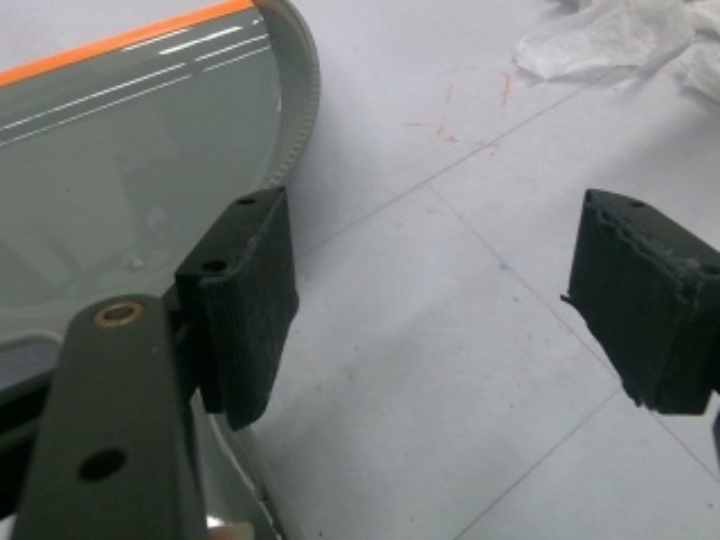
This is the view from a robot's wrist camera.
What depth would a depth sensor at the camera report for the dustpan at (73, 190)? Approximately 18cm.
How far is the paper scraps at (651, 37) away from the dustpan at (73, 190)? Approximately 24cm.
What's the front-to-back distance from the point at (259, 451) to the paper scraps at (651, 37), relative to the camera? Approximately 7cm.
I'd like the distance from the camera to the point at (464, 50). Approximately 20cm.
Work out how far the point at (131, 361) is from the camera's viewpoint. Approximately 7cm.
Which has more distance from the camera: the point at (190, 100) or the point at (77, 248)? The point at (190, 100).
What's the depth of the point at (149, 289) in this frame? Approximately 16cm.
